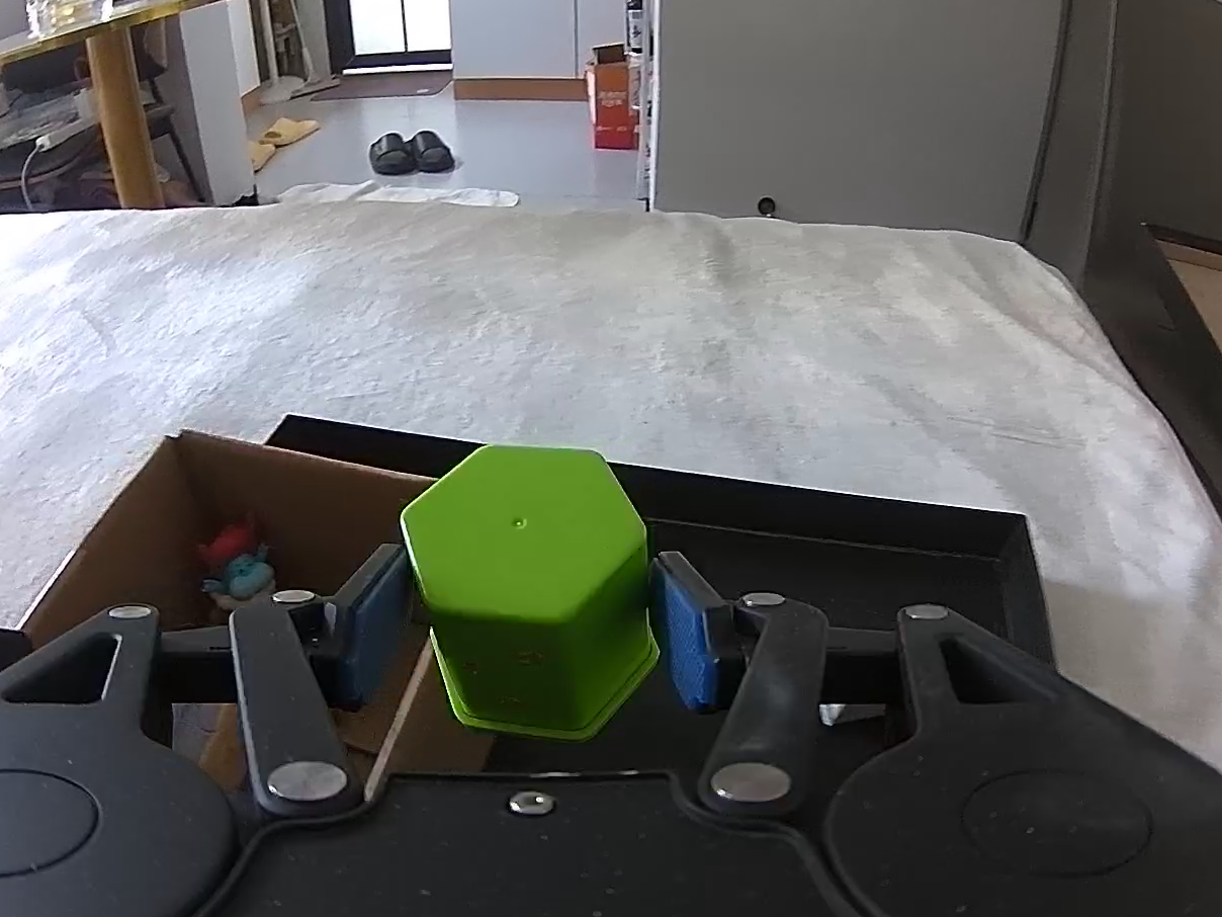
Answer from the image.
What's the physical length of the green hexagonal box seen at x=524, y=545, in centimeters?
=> Maybe 5.7 cm.
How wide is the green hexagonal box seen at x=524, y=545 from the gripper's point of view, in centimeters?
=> Looks like 3.7 cm.
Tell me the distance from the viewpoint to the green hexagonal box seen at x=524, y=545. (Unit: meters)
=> I'd say 0.125 m.
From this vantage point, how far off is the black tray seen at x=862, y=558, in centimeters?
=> The camera is 34.4 cm from the black tray seen at x=862, y=558.
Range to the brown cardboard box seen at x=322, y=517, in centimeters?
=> Somewhere near 29.1 cm.
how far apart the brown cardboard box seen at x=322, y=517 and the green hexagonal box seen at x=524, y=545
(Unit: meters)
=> About 0.188 m apart.
